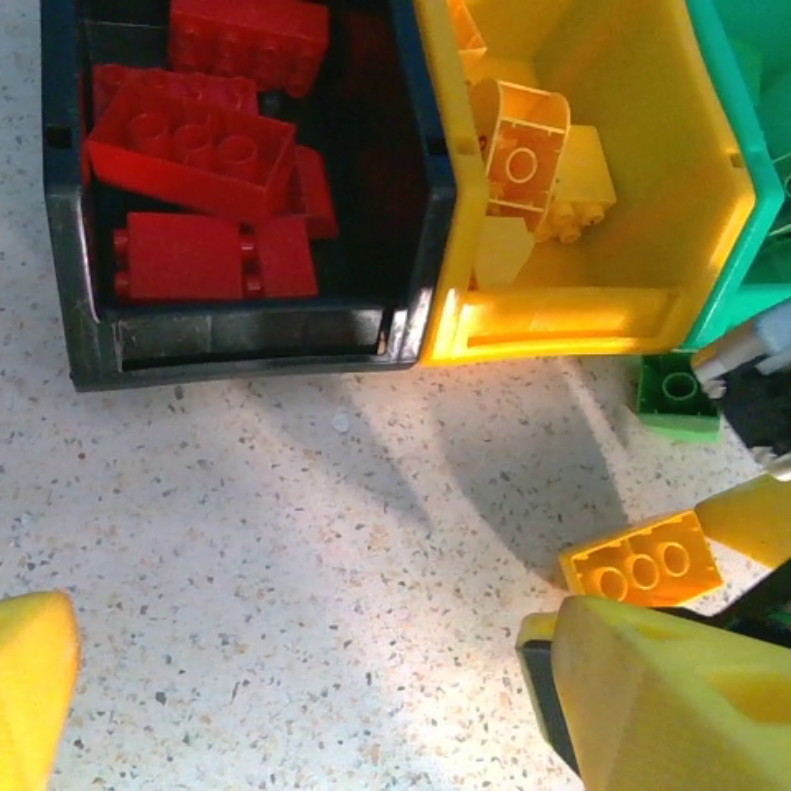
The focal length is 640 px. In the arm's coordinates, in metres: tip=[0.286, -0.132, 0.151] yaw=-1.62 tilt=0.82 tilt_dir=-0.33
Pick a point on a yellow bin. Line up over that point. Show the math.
Yellow bin: at (646, 56)
Spot straight below the gripper: (202, 611)
Offset right in the picture ~ 0.163 m
Offset up in the picture ~ 0.217 m
Picture right, in the arm's axes = (cos(yaw), sin(yaw)) = (cos(-1.62), sin(-1.62)) = (-0.049, -0.999)
Picture up, in the arm's axes = (-sin(yaw), cos(yaw)) = (0.999, -0.049)
Move = offset right * picture right + offset up * picture up = 0.163 * (-0.049, -0.999) + 0.217 * (0.999, -0.049) = (0.209, -0.173) m
Target = tip + move = (0.286, -0.132) + (0.209, -0.173) = (0.495, -0.305) m
Distance to move = sqrt(0.209**2 + (-0.173)**2) = 0.271 m
Lined up already (within 0.02 m)? 0.271 >= 0.02, so no
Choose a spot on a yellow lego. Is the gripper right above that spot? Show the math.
Yellow lego: at (658, 564)
Spot straight below the gripper: (202, 611)
Offset right in the picture ~ 0.174 m
Offset up in the picture ~ 0.018 m
Picture right, in the arm's axes = (cos(yaw), sin(yaw)) = (cos(-1.62), sin(-1.62)) = (-0.049, -0.999)
Picture up, in the arm's axes = (-sin(yaw), cos(yaw)) = (0.999, -0.049)
Move = offset right * picture right + offset up * picture up = 0.174 * (-0.049, -0.999) + 0.018 * (0.999, -0.049) = (0.009, -0.175) m
Target = tip + move = (0.286, -0.132) + (0.009, -0.175) = (0.295, -0.307) m
Distance to move = sqrt(0.009**2 + (-0.175)**2) = 0.175 m
Lined up (within 0.02 m)? 0.175 >= 0.02, so no
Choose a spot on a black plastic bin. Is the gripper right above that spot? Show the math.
Black plastic bin: at (368, 114)
Spot straight below the gripper: (202, 611)
Offset right in the picture ~ 0.045 m
Offset up in the picture ~ 0.175 m
Picture right, in the arm's axes = (cos(yaw), sin(yaw)) = (cos(-1.62), sin(-1.62)) = (-0.049, -0.999)
Picture up, in the arm's axes = (-sin(yaw), cos(yaw)) = (0.999, -0.049)
Move = offset right * picture right + offset up * picture up = 0.045 * (-0.049, -0.999) + 0.175 * (0.999, -0.049) = (0.173, -0.054) m
Target = tip + move = (0.286, -0.132) + (0.173, -0.054) = (0.459, -0.186) m
Distance to move = sqrt(0.173**2 + (-0.054)**2) = 0.181 m
Lined up (within 0.02 m)? 0.181 >= 0.02, so no
